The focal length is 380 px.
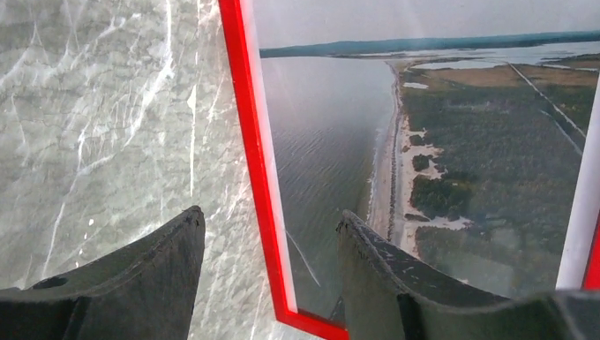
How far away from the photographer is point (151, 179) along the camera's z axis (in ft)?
0.993

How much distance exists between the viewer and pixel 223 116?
0.379 meters

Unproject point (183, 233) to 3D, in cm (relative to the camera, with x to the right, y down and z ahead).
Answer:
(-3.6, 1.9, 11.5)

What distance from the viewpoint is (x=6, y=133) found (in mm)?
206

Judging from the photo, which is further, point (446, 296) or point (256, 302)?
point (256, 302)

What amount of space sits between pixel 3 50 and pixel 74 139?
0.209 ft

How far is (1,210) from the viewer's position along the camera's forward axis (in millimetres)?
207

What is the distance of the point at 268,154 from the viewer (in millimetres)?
407

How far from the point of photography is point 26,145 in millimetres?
217

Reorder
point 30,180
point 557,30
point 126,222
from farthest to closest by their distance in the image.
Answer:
point 126,222, point 557,30, point 30,180

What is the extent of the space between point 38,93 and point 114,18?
0.077 m

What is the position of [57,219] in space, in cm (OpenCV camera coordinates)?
(-15.5, 3.2, 23.7)

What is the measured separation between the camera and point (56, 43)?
227 millimetres

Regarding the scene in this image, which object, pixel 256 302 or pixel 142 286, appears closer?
pixel 142 286

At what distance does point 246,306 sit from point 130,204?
0.221m

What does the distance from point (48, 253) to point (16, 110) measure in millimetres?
90

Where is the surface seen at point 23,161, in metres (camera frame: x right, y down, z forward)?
(-0.162, -0.005, 0.215)

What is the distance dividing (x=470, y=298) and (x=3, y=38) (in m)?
0.253

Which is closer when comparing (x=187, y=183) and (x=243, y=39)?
(x=187, y=183)

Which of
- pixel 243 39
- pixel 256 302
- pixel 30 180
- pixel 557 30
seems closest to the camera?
pixel 30 180

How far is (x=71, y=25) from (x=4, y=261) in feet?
0.487

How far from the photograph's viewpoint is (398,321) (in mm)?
69

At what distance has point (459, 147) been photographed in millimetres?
316
